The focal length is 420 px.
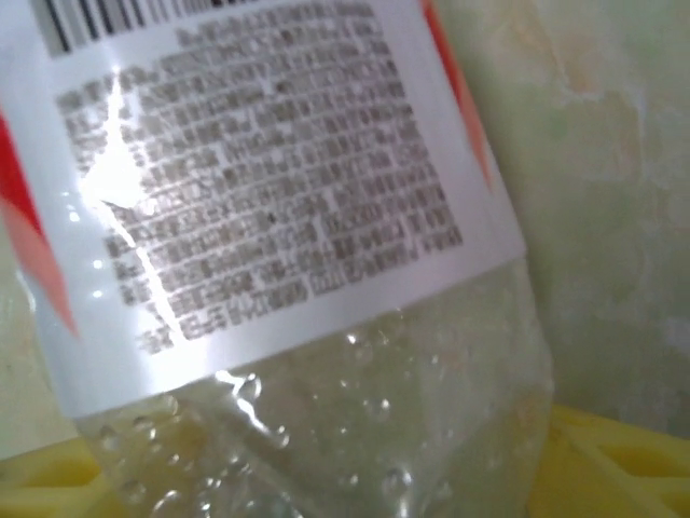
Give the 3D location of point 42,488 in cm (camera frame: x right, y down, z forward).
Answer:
(-4.5, 3.3, 6.1)

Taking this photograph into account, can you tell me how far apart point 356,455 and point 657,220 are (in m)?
0.084

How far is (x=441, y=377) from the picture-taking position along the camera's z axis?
0.067m

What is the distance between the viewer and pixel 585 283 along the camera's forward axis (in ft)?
0.308

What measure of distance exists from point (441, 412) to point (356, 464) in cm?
1.6

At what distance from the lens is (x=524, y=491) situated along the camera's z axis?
0.072 metres

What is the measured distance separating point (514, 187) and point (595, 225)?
0.020 m

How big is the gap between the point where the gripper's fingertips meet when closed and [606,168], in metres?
0.081

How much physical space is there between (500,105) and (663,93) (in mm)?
36

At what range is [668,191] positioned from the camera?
0.093m

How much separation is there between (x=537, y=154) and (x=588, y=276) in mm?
30

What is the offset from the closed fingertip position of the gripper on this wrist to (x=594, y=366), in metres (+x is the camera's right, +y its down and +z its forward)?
(0.053, -0.013, 0.000)

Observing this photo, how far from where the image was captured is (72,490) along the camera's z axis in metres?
0.060

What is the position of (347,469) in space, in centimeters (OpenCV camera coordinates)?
(0.0, 3.1, 6.2)

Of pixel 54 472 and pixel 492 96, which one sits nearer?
pixel 54 472

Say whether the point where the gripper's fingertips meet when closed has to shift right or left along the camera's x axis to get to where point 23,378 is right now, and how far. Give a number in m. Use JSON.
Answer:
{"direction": "left", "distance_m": 0.083}

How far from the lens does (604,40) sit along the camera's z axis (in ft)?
0.313

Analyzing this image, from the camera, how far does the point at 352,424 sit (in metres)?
0.063

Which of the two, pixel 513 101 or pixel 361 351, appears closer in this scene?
pixel 361 351

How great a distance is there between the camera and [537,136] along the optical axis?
9.6cm

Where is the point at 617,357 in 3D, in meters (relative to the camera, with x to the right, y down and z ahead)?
(0.060, 0.022, 0.093)

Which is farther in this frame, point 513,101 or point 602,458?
point 513,101

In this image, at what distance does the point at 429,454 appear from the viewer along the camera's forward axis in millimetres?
66

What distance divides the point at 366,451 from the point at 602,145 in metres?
0.084
